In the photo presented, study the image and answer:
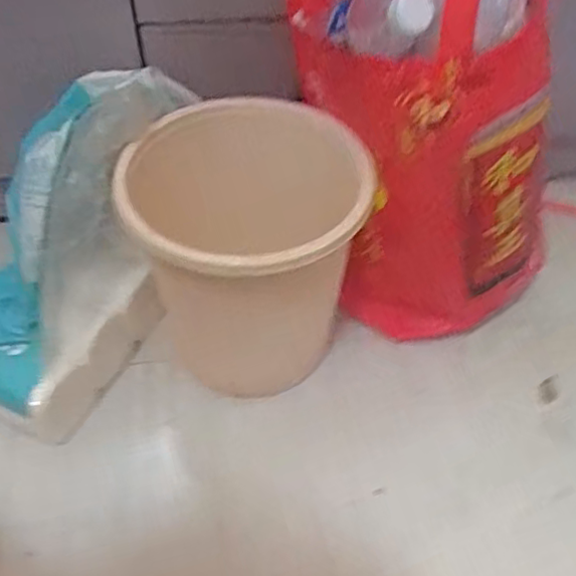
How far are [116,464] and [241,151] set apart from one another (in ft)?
1.17

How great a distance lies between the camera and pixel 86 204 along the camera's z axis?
639mm

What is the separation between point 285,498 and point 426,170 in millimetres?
363

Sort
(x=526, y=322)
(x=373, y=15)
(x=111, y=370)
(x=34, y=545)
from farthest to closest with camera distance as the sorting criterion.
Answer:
(x=526, y=322)
(x=111, y=370)
(x=34, y=545)
(x=373, y=15)

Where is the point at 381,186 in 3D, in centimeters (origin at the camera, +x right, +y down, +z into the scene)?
(9.0, -9.7, 62.5)

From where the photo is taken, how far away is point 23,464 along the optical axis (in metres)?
0.67

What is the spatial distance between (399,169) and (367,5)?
0.457 ft

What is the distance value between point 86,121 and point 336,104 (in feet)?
0.79

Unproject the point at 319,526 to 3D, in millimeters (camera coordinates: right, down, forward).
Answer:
(32, 247, 659)

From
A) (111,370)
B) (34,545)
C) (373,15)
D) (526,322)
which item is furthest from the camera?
(526,322)

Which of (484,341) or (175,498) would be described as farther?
(484,341)

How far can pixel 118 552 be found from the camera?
646 millimetres

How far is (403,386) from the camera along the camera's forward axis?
728 mm

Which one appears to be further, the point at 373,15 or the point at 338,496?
the point at 338,496

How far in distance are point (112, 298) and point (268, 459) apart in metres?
0.24

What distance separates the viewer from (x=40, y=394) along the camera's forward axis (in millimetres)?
633

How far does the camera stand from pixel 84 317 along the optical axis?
686 millimetres

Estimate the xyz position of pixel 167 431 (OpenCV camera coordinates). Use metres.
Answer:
(-0.132, 0.157, 0.700)

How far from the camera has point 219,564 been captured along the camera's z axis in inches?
25.50

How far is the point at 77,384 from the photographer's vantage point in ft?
2.24

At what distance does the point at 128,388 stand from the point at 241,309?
6.16 inches

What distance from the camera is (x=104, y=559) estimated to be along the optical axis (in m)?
0.64

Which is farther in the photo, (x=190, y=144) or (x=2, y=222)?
(x=2, y=222)
